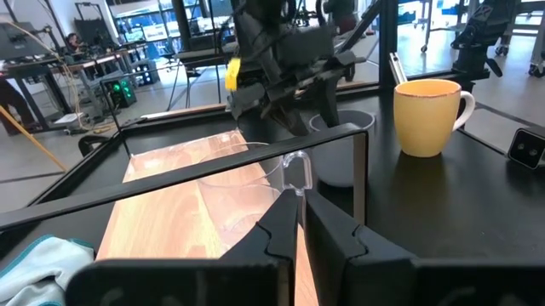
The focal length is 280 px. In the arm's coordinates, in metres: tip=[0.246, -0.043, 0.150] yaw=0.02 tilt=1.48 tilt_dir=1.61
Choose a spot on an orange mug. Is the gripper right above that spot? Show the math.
Orange mug: pixel (427, 98)
Going straight down, the gripper lands: below the image
Gap right in the image ≈ 0.190 m
Gap up in the image ≈ 0.282 m
Image right, in the arm's axes = (cos(yaw), sin(yaw)) = (cos(0.02), sin(0.02)) = (1.000, 0.020)
Image up, in the arm's axes = (-sin(yaw), cos(yaw)) = (-0.020, 1.000)
Move = gap right × image right + gap up × image up = 0.190 × (1.000, 0.020) + 0.282 × (-0.020, 1.000) = (0.184, 0.286) m
New position = tip + move = (0.246, -0.043) + (0.184, 0.286) = (0.430, 0.243) m
Length of the move = √(0.184² + 0.286²) = 0.340 m
Lined up (within 0.02 m)? 0.340 ≥ 0.02, so no
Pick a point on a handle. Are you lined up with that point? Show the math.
Handle: pixel (466, 96)
Going straight down, the gripper lands: below the image
Gap right in the image ≈ 0.271 m
Gap up in the image ≈ 0.325 m
Image right, in the arm's axes = (cos(yaw), sin(yaw)) = (cos(0.02), sin(0.02)) = (1.000, 0.020)
Image up, in the arm's axes = (-sin(yaw), cos(yaw)) = (-0.020, 1.000)
Move = gap right × image right + gap up × image up = 0.271 × (1.000, 0.020) + 0.325 × (-0.020, 1.000) = (0.265, 0.330) m
New position = tip + move = (0.246, -0.043) + (0.265, 0.330) = (0.511, 0.287) m
Length of the move = √(0.265² + 0.330²) = 0.423 m
Lined up (within 0.02 m)? 0.423 ≥ 0.02, so no
